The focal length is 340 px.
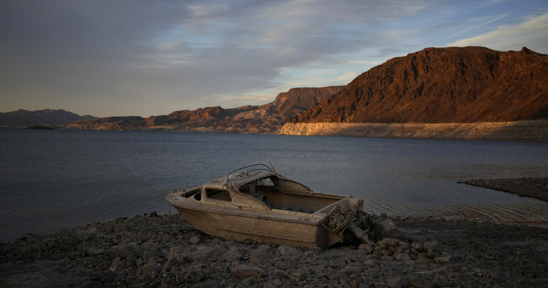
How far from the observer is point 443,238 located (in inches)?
352

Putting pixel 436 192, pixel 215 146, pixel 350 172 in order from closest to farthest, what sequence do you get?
pixel 436 192, pixel 350 172, pixel 215 146

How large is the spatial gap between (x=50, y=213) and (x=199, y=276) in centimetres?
970

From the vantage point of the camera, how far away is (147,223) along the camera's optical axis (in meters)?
10.6

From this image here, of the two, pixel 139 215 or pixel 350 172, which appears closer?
pixel 139 215

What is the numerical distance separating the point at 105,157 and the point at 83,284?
3228cm

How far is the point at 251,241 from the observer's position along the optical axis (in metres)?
7.98

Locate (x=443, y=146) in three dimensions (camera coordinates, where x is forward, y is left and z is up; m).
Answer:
(72.69, -36.21, -0.54)

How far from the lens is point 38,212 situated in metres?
12.4

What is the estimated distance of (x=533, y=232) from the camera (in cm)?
927

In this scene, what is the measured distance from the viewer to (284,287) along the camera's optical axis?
207 inches

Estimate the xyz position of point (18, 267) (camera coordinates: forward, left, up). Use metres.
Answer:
(6.80, 5.13, -2.47)

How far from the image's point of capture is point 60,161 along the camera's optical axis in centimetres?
2964

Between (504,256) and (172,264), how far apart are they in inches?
251

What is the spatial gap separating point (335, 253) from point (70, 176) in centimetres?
1992

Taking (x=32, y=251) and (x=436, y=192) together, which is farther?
(x=436, y=192)

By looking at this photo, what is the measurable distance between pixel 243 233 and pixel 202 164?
76.9 ft

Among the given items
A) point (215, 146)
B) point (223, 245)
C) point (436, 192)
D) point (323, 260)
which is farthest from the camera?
point (215, 146)

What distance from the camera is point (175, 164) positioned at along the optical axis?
29.9m

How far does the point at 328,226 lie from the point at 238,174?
3.24 m

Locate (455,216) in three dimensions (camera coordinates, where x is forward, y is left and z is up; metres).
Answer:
(12.54, -6.69, -2.67)

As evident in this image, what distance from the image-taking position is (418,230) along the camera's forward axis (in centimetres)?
1000
